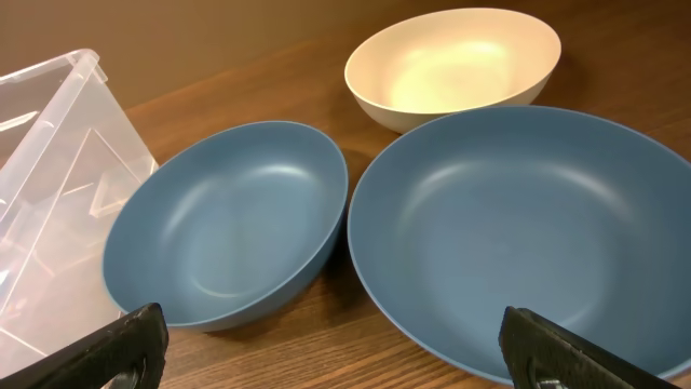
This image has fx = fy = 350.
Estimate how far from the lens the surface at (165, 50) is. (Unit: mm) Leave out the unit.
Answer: 519
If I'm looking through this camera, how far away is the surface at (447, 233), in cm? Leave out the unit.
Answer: 26
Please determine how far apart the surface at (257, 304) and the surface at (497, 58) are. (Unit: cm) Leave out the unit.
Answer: 36
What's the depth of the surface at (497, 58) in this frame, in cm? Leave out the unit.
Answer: 39
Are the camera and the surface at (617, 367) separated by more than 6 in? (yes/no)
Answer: no
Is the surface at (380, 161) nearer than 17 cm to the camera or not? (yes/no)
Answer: no
